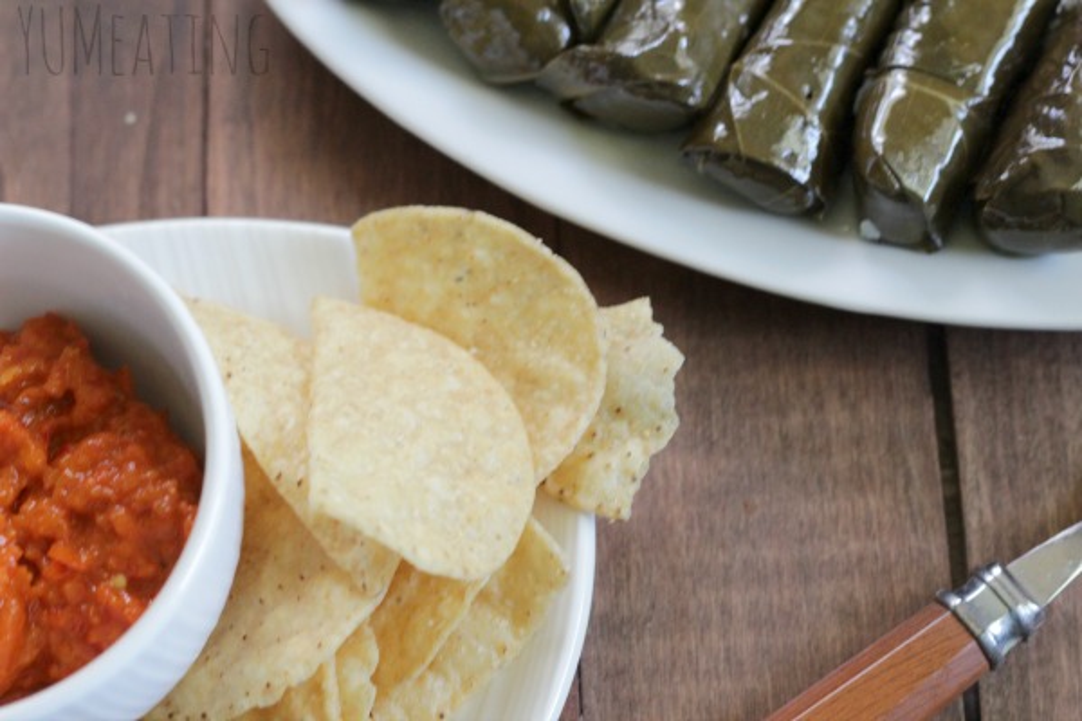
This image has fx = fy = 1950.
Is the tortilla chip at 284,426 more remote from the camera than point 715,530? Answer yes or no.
no
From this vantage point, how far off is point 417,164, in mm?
508
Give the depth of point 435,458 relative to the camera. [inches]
15.8
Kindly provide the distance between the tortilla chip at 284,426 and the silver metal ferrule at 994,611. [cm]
16.5
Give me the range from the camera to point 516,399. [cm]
42.5
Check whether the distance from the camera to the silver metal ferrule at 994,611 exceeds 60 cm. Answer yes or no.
no
